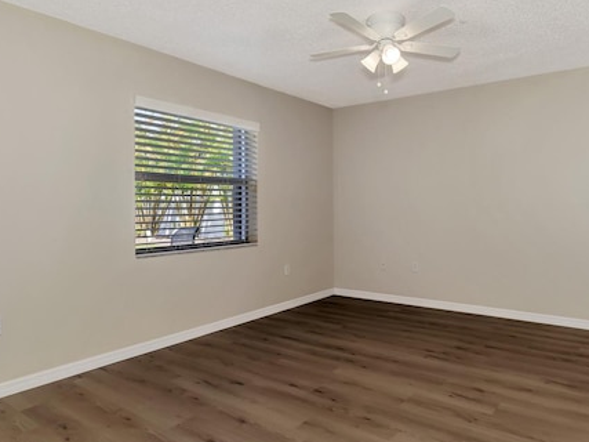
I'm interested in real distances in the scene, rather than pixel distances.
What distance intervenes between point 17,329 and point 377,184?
400 centimetres

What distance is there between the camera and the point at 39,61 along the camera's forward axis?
3272 mm

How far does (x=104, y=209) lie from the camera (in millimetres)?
3682

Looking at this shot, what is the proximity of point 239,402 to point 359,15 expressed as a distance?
105 inches

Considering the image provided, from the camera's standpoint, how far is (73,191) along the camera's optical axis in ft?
11.5

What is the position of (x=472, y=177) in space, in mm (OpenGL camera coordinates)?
(1990, 487, -4920)

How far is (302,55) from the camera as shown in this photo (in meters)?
3.97

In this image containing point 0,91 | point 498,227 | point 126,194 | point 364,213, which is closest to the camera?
point 0,91

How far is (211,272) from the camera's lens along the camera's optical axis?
14.8 feet

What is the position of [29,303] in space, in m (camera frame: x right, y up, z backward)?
(-1.78, -0.55, -3.28)

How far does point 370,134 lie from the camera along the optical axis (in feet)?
18.9

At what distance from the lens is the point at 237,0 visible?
9.64ft

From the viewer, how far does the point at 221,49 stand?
152 inches

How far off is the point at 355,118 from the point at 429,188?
1399 millimetres

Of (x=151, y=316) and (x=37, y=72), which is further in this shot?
(x=151, y=316)

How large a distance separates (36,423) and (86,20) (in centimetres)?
264

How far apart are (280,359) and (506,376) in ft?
5.54

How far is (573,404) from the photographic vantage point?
2.67m

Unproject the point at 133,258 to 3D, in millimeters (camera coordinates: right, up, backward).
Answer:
(-1313, -305, -3882)

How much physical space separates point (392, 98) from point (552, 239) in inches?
96.4

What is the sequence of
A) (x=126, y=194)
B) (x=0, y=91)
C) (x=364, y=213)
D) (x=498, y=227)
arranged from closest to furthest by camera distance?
(x=0, y=91) → (x=126, y=194) → (x=498, y=227) → (x=364, y=213)

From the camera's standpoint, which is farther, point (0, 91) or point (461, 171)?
point (461, 171)
